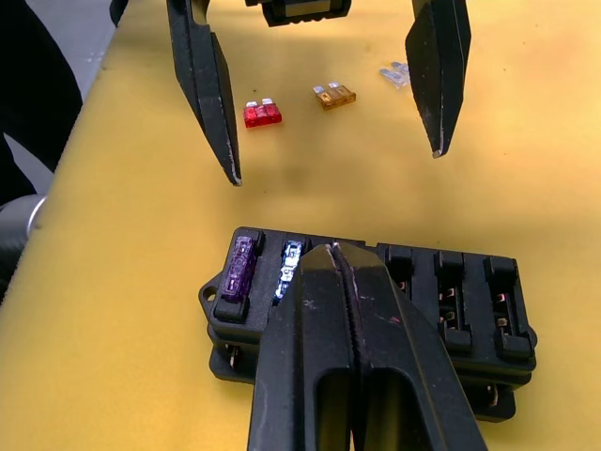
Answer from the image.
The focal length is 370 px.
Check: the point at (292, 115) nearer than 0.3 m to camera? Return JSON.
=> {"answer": true}
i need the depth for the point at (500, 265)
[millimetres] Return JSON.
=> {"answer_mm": 116}
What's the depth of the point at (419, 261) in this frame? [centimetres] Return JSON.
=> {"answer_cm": 12.2}
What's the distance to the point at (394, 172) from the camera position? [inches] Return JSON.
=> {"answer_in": 6.8}
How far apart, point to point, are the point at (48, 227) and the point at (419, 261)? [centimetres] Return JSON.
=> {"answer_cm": 15.6}
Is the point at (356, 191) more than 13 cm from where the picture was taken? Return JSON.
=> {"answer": true}
